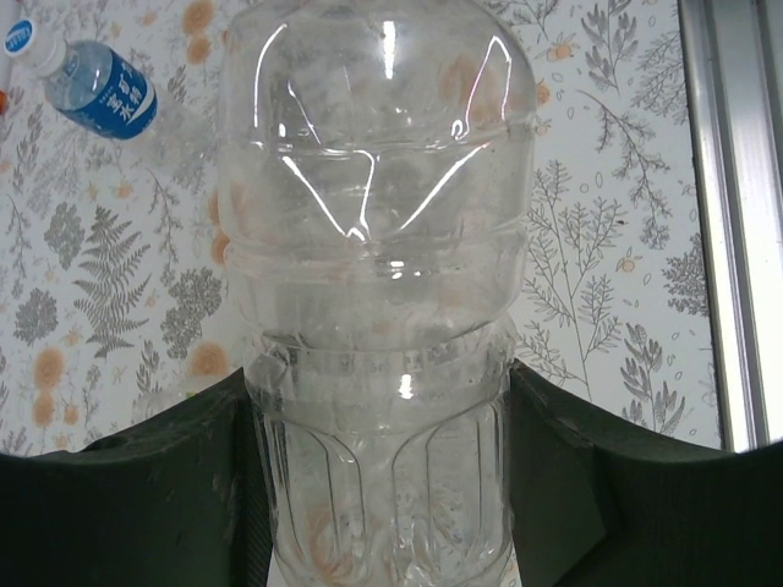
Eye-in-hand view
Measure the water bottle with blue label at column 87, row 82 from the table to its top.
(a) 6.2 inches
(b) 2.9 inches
(a) 6.2 inches

